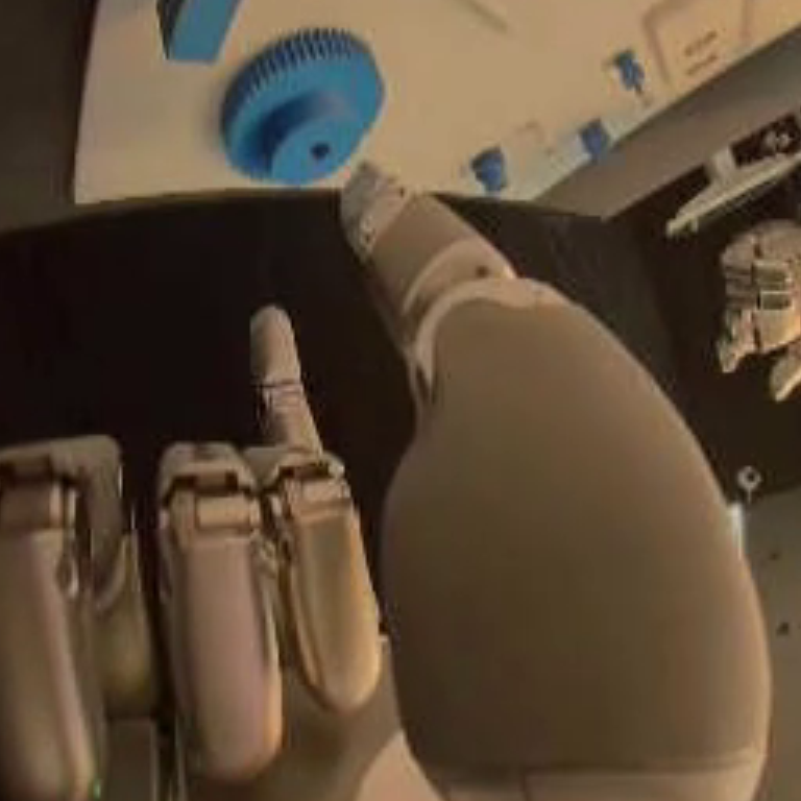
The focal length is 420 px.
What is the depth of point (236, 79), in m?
0.112
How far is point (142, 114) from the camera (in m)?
0.107
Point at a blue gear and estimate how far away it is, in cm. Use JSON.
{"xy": [305, 104], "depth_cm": 12.4}
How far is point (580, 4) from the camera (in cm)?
13.5
